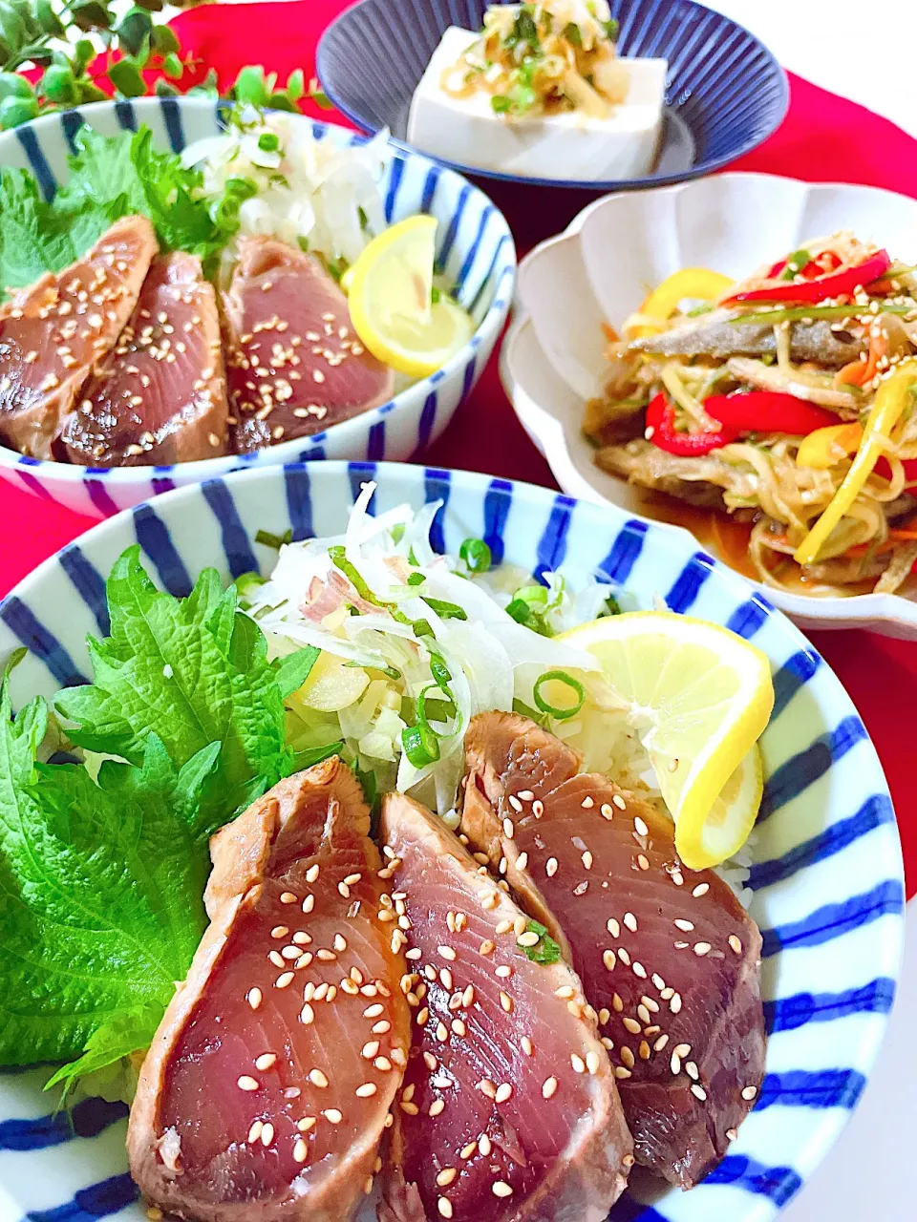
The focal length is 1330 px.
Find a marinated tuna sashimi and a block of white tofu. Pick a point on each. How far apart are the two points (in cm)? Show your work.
Marinated tuna sashimi: pixel (628, 937), depth ~ 22.9 cm
Block of white tofu: pixel (540, 134), depth ~ 40.5 cm
Gap across the image ~ 20.2 cm
Depth gap = 40.5 - 22.9 = 17.6 cm
Straight-line distance = sqrt(gap across the image**2 + depth gap**2) = sqrt(20.2**2 + 17.6**2) = 26.8 cm
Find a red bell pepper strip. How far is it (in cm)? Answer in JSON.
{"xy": [735, 419], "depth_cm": 33.0}
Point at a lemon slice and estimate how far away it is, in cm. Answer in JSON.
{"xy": [690, 719], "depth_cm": 24.6}
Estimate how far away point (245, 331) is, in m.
0.323
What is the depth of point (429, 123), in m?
0.414
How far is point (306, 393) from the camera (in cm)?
31.2
